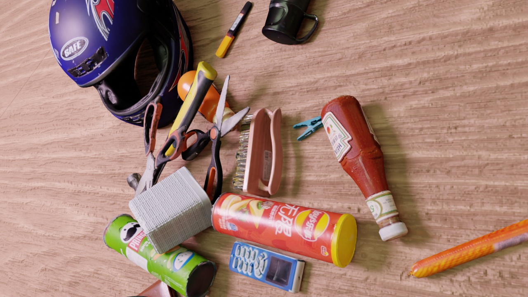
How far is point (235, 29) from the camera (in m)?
0.737
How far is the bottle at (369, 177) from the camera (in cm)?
52.0
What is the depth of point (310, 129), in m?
0.599
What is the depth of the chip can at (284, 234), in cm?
56.2
